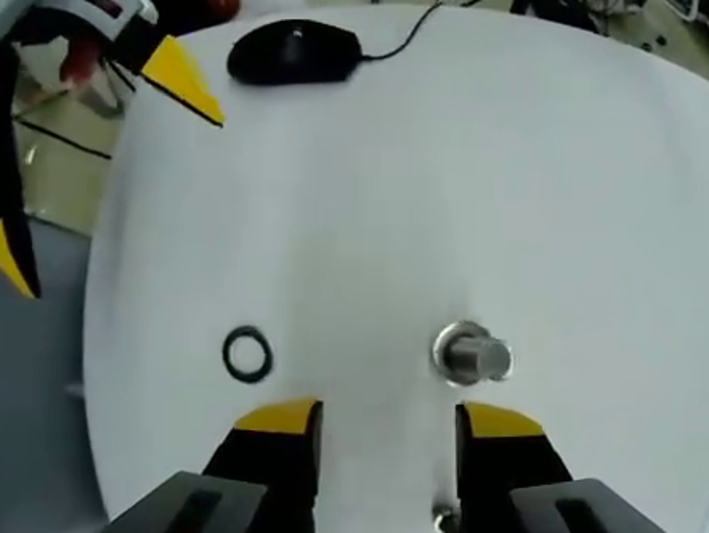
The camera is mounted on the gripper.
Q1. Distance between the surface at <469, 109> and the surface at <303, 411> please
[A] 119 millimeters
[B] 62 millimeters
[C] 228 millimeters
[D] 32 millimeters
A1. [C]

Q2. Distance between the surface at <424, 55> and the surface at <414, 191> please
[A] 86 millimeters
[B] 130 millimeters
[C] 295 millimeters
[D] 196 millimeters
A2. [B]

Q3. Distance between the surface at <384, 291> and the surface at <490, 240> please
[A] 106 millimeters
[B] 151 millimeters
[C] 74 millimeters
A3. [C]

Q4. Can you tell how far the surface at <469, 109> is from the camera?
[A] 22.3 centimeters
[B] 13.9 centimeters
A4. [A]

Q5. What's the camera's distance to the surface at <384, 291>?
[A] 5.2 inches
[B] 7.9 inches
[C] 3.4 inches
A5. [B]

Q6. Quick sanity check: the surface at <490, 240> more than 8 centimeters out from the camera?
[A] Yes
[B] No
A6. [A]

